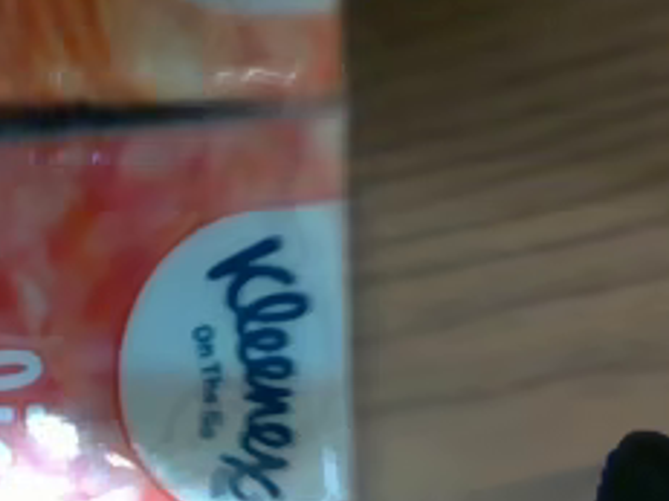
1. point (496, 114) further from lens than point (137, 418)
True or false?
True.
2. point (1, 296) further from lens than point (540, 88)
True or false?
False.
3. Range to point (317, 421)?
10.6 centimetres.
